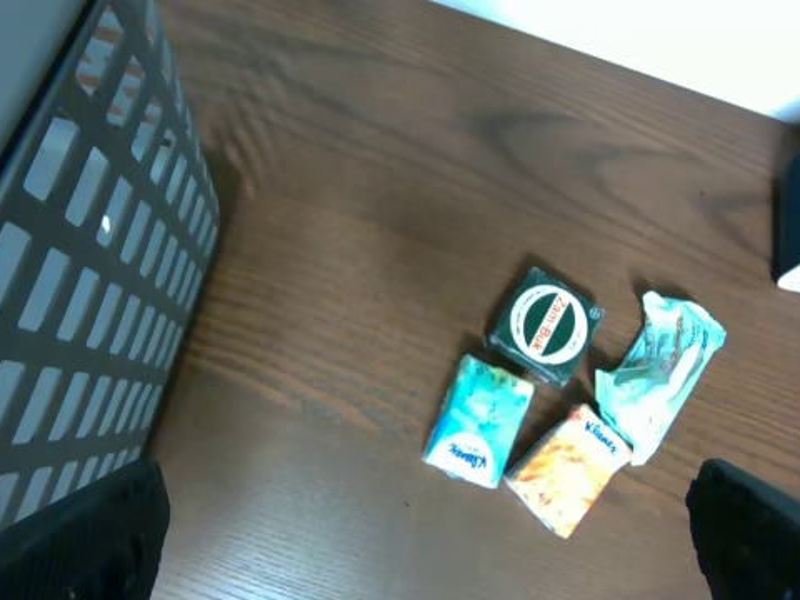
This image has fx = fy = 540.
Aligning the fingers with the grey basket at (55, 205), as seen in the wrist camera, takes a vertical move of 27 millimeters up.
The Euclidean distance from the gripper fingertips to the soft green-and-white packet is 306 millimeters.
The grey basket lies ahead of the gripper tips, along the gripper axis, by 87 millimeters.
